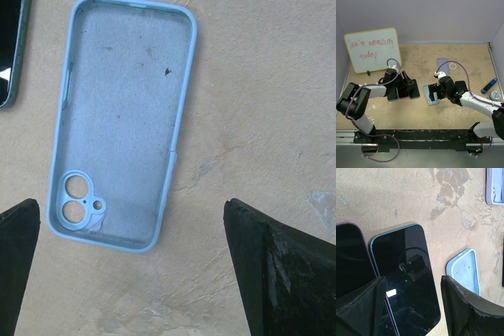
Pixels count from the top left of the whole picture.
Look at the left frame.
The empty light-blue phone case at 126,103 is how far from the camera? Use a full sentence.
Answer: From the viewpoint of this photo, the empty light-blue phone case at 126,103 is 7.7 inches away.
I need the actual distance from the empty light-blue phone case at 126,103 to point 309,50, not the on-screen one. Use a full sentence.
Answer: The segment joining the empty light-blue phone case at 126,103 and point 309,50 has a length of 4.3 inches.
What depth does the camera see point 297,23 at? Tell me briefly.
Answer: Point 297,23 appears at a camera distance of 7.3 inches.
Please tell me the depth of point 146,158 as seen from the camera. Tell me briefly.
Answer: The distance between the lens and point 146,158 is 7.8 inches.
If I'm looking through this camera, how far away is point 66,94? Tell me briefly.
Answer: The image puts point 66,94 at a depth of 7.7 inches.
